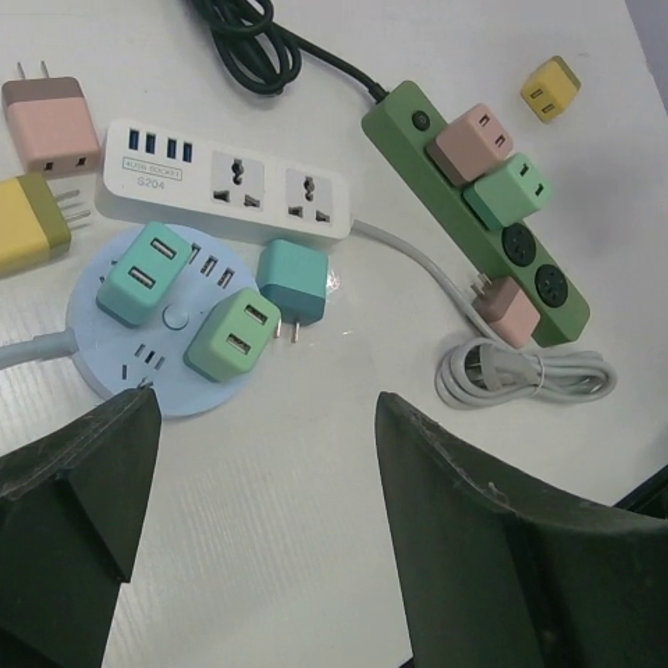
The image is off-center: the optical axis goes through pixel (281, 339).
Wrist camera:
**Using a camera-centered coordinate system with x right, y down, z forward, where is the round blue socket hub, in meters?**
(-0.084, 0.010, 0.281)

